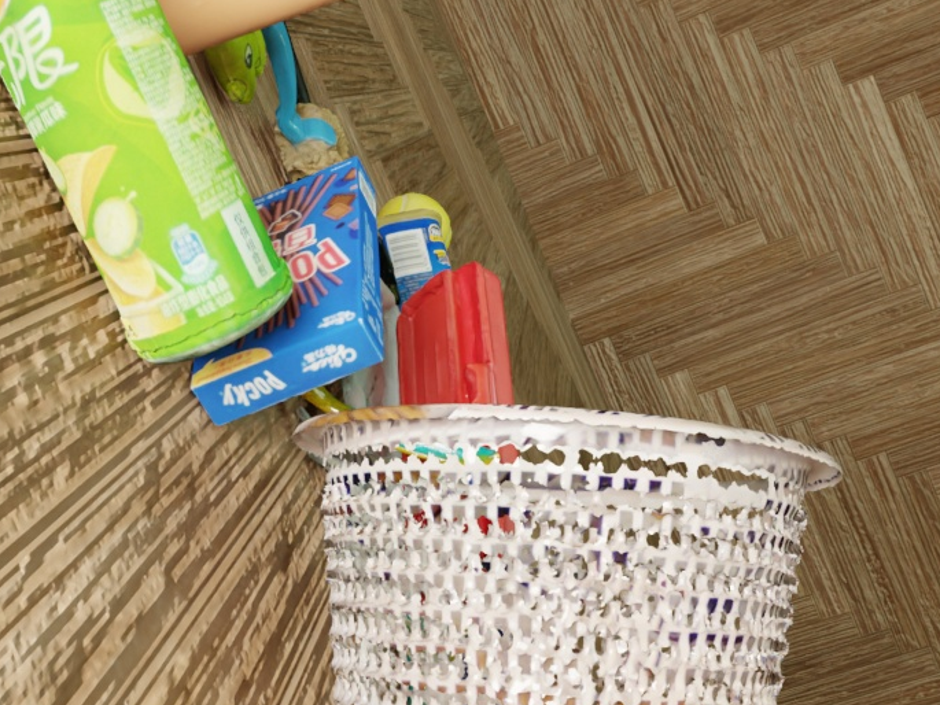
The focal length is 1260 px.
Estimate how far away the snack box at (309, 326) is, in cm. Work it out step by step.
Endpoints: (357, 158), (213, 422)
Actual size ≈ 14.6 cm
Size in pixels = √((357 - 213)² + (422 - 158)²) = 301 px
Depth = focal length × actual size / size in pixels = 1260 × 14.6 / 301 = 61.1 cm
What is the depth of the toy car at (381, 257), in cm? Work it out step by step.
Endpoints: (274, 212), (397, 303)
Actual size ≈ 9.9 cm
Size in pixels = √((397 - 274)² + (303 - 212)²) = 153 px
Depth = focal length × actual size / size in pixels = 1260 × 9.9 / 153 = 81.5 cm
